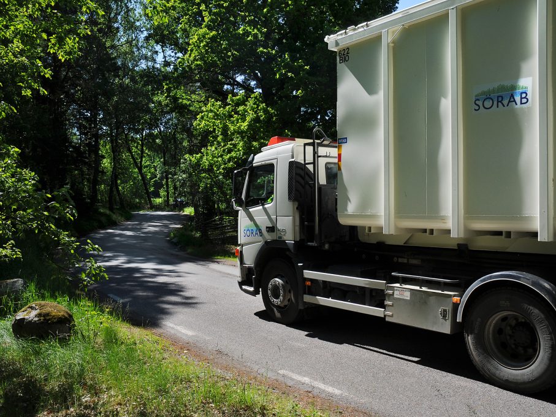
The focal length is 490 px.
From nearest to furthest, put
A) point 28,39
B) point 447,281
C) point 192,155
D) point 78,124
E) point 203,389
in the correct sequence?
point 203,389
point 447,281
point 28,39
point 192,155
point 78,124

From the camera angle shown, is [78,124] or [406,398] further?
[78,124]

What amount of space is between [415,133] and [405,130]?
0.16 metres

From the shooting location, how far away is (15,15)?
683 centimetres

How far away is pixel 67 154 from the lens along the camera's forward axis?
2755 centimetres

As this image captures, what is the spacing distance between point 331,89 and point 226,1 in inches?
242

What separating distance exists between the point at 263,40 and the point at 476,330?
15064 millimetres

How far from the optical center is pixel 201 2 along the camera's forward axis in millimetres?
20026

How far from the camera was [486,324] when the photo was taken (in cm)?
512

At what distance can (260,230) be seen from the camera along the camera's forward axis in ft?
27.5

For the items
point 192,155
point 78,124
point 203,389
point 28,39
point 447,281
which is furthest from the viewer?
point 78,124

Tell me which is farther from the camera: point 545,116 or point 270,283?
point 270,283

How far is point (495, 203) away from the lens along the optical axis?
5.01 m

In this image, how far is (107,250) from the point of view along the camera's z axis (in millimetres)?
19198

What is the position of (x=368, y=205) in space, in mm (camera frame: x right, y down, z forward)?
(1168, -36, 6360)

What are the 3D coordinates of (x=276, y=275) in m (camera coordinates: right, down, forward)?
(-0.03, 1.09, 8.09)

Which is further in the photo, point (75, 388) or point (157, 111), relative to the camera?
point (157, 111)

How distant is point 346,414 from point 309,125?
13515 mm

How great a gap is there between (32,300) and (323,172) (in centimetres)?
501

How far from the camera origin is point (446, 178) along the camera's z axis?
5.43m

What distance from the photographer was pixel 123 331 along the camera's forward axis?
21.9 ft

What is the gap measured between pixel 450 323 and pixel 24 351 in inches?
188

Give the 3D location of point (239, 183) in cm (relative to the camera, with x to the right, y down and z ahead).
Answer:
(-70, -46, 899)
